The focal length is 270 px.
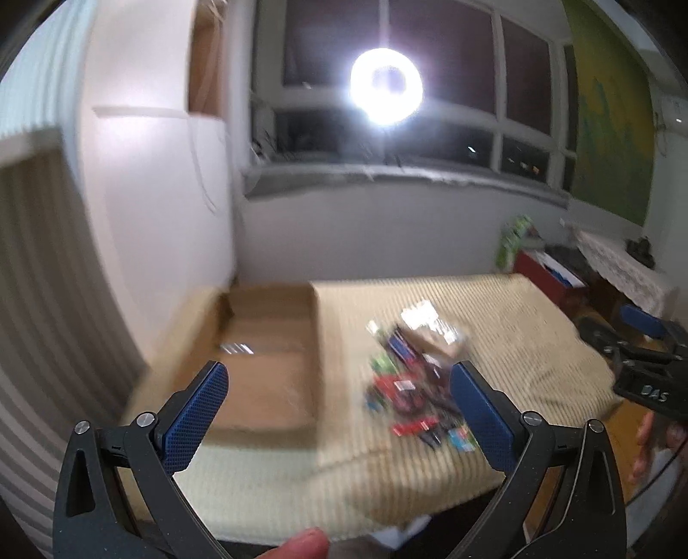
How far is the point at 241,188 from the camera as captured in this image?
0.809m

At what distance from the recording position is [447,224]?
0.963 metres

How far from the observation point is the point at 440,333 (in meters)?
0.372

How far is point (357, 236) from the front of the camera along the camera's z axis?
3.120ft

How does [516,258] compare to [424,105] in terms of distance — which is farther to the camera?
[424,105]

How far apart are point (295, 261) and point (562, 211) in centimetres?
134.3

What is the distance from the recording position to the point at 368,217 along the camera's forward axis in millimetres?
919

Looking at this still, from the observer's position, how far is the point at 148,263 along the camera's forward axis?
1.153 feet

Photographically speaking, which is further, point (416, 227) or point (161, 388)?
point (416, 227)

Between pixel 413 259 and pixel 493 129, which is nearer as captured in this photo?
pixel 413 259

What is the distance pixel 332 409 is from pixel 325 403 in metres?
0.012

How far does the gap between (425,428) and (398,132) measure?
164.0cm

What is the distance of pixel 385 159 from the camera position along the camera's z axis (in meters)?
1.507

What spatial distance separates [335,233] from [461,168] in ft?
3.856

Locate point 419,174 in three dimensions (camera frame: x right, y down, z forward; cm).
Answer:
(28.4, -39.5, 85.4)

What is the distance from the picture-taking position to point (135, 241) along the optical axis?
30.8 cm

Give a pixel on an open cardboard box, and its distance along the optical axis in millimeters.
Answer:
(267, 344), 379 millimeters

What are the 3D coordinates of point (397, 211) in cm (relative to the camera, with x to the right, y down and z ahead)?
(20.9, -26.7, 91.7)
